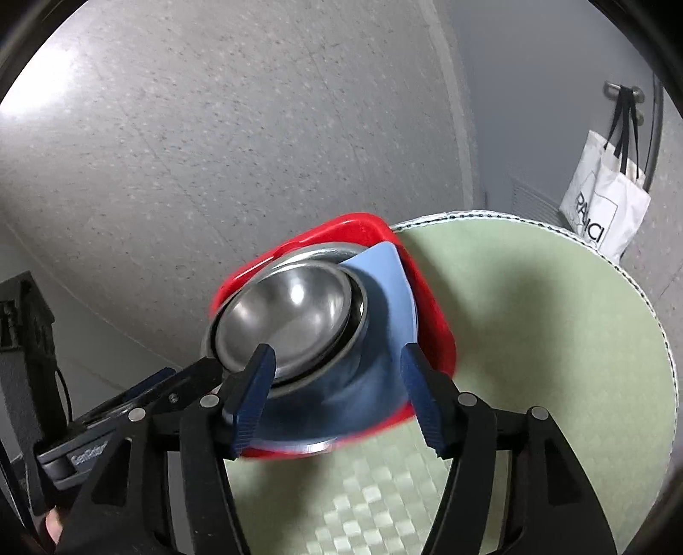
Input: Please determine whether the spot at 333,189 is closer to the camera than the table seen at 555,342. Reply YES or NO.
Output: NO.
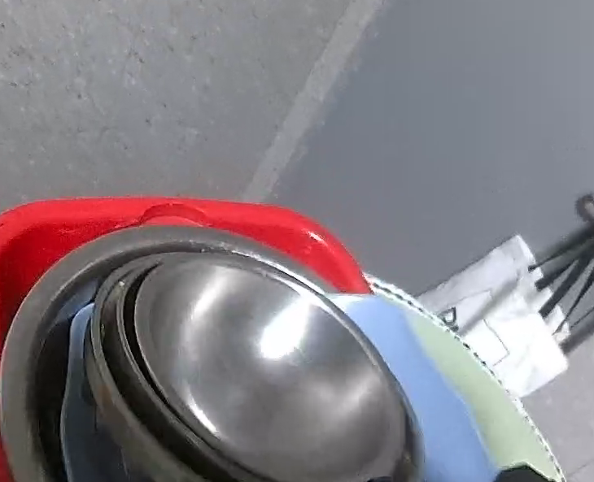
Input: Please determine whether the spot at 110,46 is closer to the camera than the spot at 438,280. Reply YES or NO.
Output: YES.
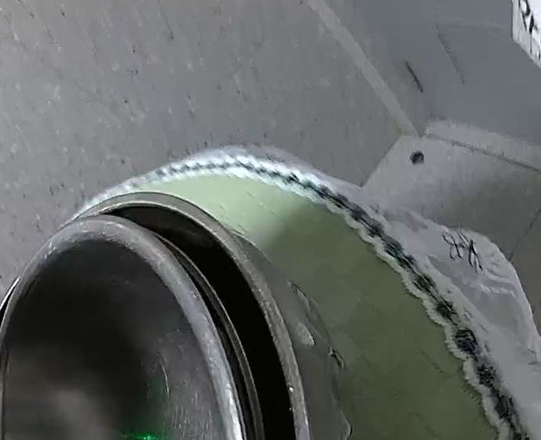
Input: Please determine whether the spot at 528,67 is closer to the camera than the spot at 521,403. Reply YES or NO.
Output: NO.
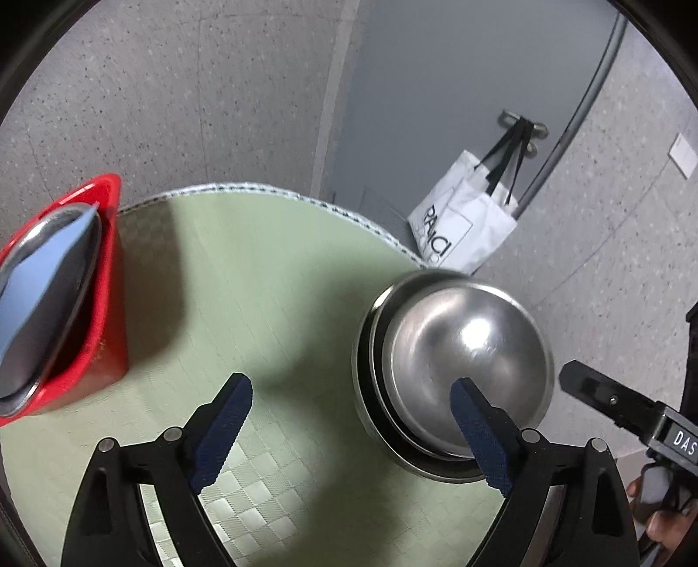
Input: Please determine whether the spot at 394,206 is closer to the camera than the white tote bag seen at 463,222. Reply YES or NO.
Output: NO.
